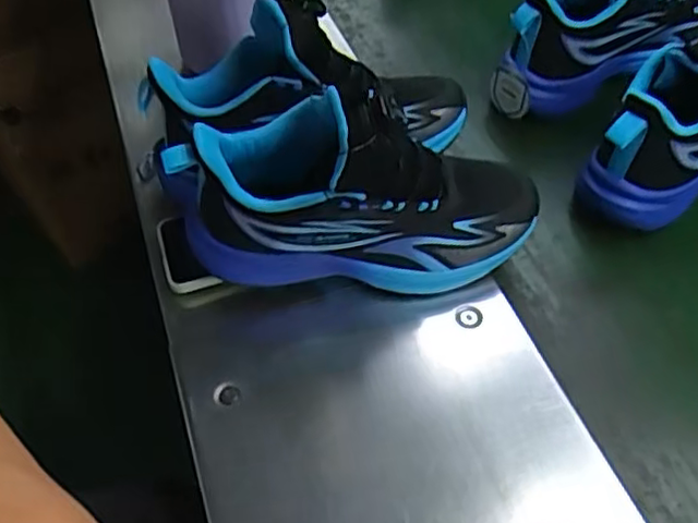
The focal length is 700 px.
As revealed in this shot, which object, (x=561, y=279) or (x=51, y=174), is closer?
(x=561, y=279)

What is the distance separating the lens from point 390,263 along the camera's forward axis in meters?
0.493

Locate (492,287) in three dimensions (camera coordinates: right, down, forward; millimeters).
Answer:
(107, 19, 536)

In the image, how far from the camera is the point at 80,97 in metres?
1.122

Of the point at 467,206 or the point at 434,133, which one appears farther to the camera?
the point at 434,133

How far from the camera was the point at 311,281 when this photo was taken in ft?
1.692

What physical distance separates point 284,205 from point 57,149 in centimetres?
93.0

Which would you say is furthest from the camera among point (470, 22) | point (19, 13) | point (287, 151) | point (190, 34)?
point (19, 13)

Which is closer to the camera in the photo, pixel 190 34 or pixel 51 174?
pixel 190 34

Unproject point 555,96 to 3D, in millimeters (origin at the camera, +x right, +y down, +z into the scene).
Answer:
(184, -148, 643)

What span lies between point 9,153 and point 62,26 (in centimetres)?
27.5

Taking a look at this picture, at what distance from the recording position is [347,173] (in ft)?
1.375

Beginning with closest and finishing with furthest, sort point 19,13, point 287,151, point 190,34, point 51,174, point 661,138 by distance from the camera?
point 287,151
point 661,138
point 190,34
point 19,13
point 51,174

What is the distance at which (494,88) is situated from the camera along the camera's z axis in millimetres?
647

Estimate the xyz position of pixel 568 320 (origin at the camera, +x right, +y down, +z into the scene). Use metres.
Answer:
(0.158, 0.043, 0.519)

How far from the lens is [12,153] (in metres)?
1.219

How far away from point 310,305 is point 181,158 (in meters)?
0.156

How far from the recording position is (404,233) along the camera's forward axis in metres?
0.477

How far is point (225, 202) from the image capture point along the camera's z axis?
444mm

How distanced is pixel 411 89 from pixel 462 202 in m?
0.132

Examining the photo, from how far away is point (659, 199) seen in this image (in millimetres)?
546

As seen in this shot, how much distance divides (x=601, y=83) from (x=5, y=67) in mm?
855
